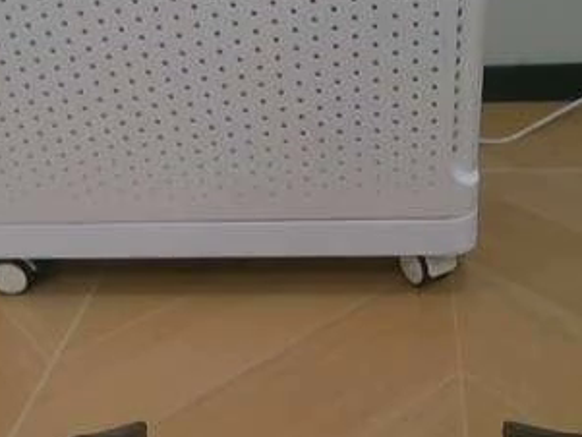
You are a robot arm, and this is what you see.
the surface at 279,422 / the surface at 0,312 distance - 362mm
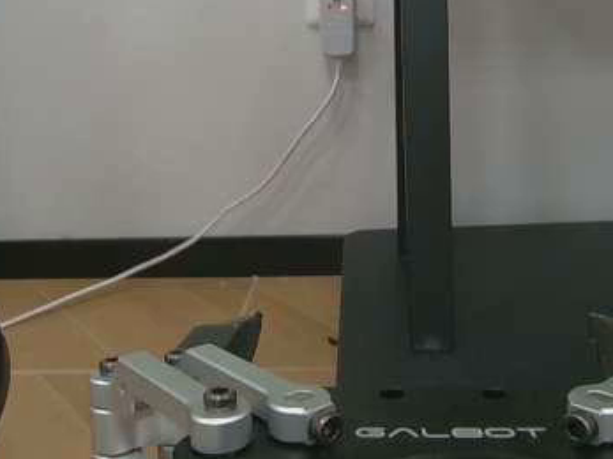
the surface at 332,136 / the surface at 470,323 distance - 352mm
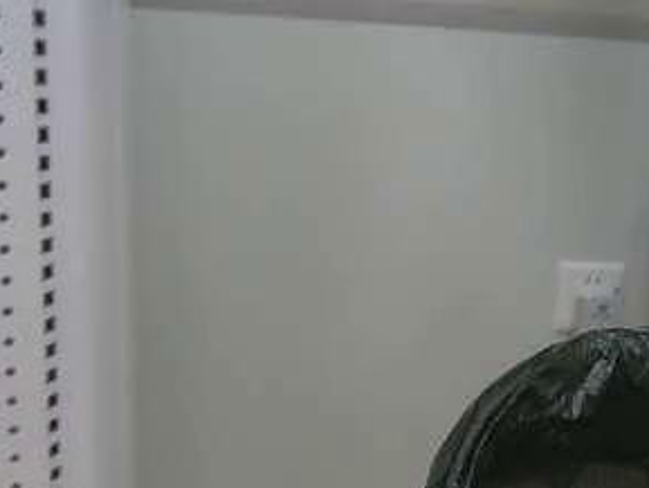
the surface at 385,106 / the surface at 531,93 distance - 170mm
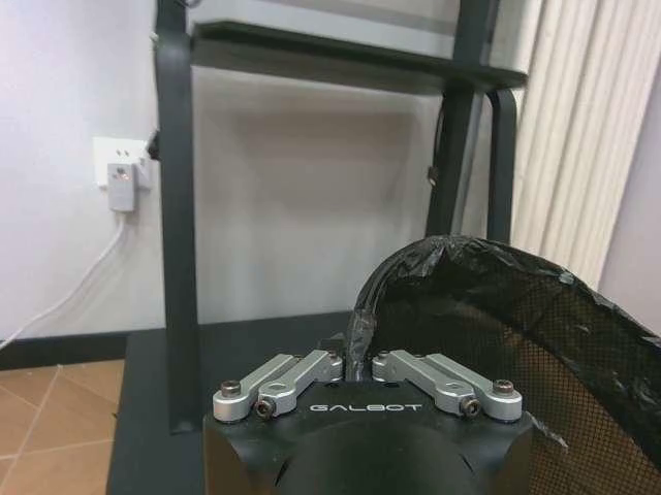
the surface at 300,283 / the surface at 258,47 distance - 535mm
